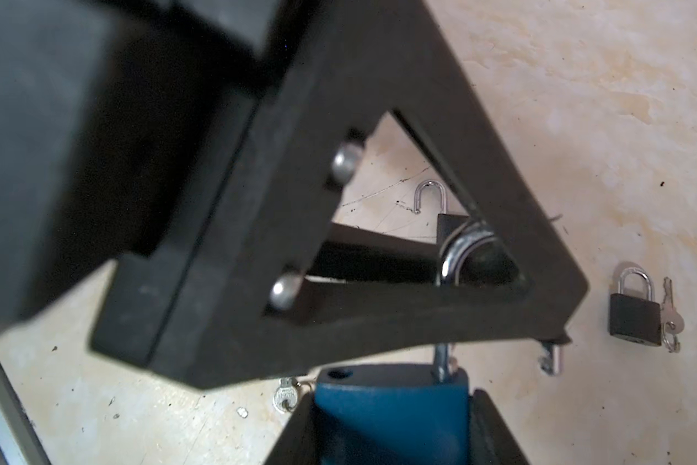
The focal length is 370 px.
1. Raising the minimum range of a depth filter until one of the black padlock near (634, 316) or the blue padlock near (392, 417) is dropped, which goes first?
The blue padlock.
2. If the blue padlock near (392, 417) should be pushed away from the black padlock near (634, 316), do the fingers go on its left or right side in the camera image?
Right.
3. Does the black padlock near (634, 316) fail to be farther from the camera than the blue padlock near (392, 417)?
No.
4. In a pixel editor, which arrow, right or left, would you hold to drag a marker placed on the black padlock near (634, 316) over to the blue padlock near (392, 417)?
Left.
